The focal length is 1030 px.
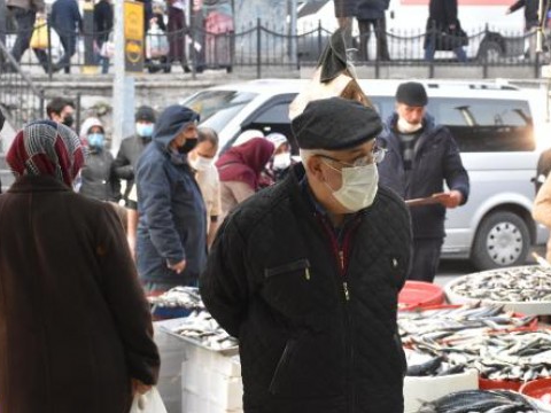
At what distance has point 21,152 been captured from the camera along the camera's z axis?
4.10 metres

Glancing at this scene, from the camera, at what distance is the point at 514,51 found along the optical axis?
75.6 ft

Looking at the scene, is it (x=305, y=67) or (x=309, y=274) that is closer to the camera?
(x=309, y=274)

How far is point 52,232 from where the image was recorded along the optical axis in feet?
13.0

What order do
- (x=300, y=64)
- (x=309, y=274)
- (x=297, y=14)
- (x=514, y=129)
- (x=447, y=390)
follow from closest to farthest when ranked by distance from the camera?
(x=309, y=274) < (x=447, y=390) < (x=514, y=129) < (x=300, y=64) < (x=297, y=14)

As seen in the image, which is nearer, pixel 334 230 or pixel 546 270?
pixel 334 230

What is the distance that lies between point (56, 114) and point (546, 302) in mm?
6085

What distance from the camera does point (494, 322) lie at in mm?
6007

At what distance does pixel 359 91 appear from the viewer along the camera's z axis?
4934 millimetres

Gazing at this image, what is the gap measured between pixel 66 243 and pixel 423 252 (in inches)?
184

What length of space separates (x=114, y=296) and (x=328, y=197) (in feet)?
3.35

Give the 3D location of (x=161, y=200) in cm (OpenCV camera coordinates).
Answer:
(-77, -4, 692)

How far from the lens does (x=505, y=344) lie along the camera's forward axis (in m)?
5.48

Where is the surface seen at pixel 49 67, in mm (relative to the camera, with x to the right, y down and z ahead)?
(-4400, -2721, 20108)

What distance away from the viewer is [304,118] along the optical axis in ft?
11.7

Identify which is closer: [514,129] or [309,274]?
[309,274]

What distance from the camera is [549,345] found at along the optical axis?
539cm

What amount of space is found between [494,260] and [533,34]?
359 inches

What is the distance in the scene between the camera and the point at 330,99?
3.59 metres

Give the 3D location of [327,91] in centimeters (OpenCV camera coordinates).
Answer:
(25, -55, 489)

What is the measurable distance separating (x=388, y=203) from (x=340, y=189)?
12.8 inches

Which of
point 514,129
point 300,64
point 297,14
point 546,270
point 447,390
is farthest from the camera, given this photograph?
point 297,14

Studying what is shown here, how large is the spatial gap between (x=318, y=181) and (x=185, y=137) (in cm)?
358
